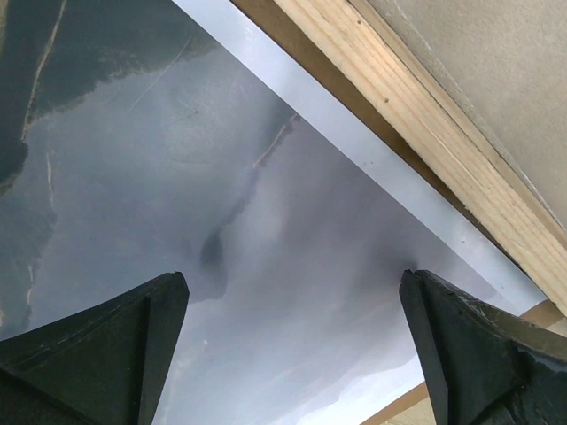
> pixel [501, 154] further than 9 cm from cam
Yep.
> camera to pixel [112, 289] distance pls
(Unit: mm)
Around 180 mm.
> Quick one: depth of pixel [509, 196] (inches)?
It's about 4.9 in away.
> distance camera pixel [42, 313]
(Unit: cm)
Around 19.4 cm.
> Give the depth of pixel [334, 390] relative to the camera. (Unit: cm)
About 18.2 cm from the camera.
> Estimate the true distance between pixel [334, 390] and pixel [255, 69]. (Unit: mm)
~149 mm
